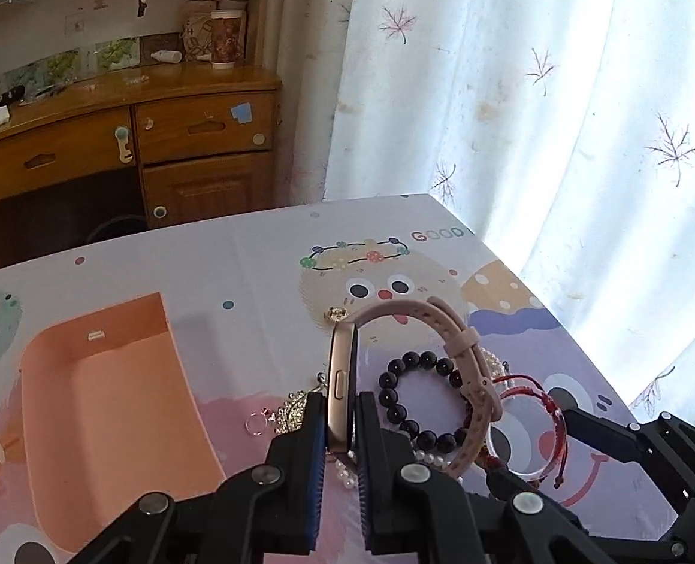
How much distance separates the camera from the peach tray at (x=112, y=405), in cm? 23.5 cm
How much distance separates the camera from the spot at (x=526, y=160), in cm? 39.1 cm
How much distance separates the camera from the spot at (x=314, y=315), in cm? 34.2 cm
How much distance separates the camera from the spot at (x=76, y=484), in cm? 17.5 cm
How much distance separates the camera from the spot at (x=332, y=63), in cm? 62.0 cm
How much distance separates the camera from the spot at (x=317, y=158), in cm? 73.7 cm
